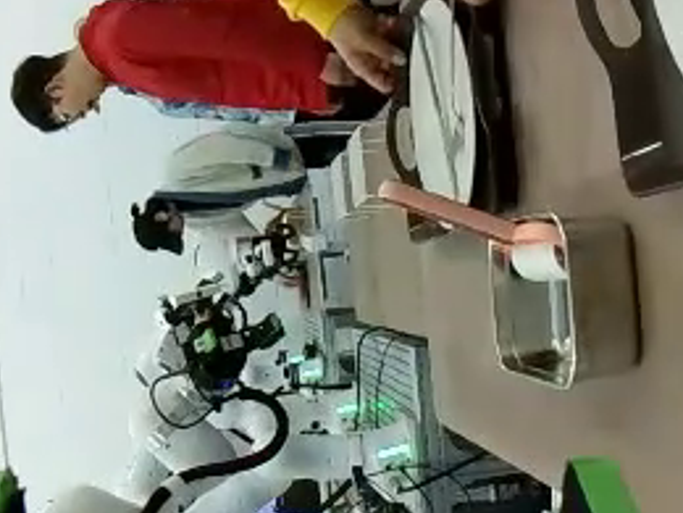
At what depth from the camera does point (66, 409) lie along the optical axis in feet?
16.654

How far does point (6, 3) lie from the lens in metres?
5.141

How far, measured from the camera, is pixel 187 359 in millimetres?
1356

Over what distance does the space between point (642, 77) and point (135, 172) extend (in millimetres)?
4873

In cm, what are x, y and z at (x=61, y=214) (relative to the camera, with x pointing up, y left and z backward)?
(23.2, 155.7, -514.4)

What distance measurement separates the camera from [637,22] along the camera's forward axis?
0.614 m

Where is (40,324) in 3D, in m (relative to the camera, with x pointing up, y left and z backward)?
(-0.382, 1.658, -5.071)

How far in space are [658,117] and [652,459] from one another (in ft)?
0.791

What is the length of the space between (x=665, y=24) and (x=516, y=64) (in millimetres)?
342

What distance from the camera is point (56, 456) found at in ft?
16.542

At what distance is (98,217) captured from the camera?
5.192 m

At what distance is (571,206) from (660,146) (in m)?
0.188

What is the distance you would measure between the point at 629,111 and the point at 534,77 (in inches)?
9.09

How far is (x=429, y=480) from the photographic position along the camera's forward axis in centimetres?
216.2

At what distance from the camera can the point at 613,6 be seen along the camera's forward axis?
65.2cm

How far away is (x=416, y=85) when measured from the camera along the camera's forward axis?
1235mm

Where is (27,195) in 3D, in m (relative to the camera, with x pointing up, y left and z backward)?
(0.334, 1.746, -5.097)

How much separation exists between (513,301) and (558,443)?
0.457 feet
